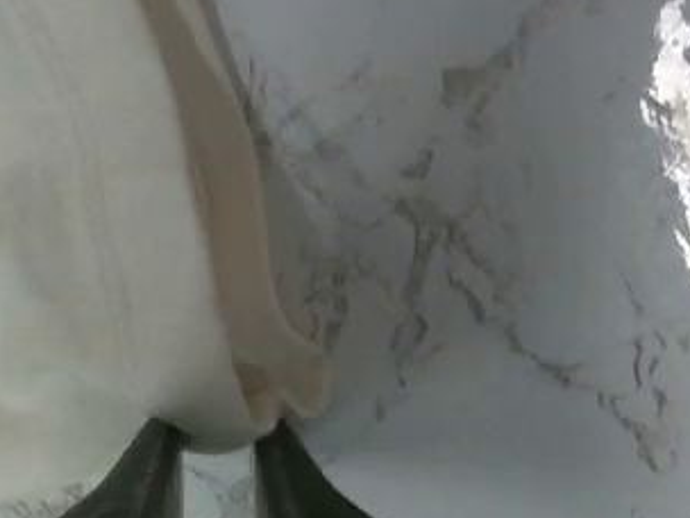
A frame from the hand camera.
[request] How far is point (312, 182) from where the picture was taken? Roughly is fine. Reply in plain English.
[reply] In camera coordinates, point (312, 182) has a depth of 13 centimeters.
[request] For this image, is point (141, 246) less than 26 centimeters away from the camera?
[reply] yes
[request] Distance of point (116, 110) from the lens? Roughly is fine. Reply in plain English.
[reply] The picture puts point (116, 110) at a depth of 12 centimeters.
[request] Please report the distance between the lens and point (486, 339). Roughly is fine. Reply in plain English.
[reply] The distance from the camera to point (486, 339) is 14 centimeters.
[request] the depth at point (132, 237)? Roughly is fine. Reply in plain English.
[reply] The camera sees point (132, 237) at a depth of 13 centimeters.
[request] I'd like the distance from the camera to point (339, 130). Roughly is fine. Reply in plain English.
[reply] From where the picture was taken, point (339, 130) is about 13 centimeters away.
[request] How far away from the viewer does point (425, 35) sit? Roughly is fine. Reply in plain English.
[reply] The camera depth at point (425, 35) is 12 centimeters.
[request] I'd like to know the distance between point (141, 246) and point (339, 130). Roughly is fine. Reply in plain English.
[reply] Going straight from point (141, 246) to point (339, 130) covers 3 centimeters.
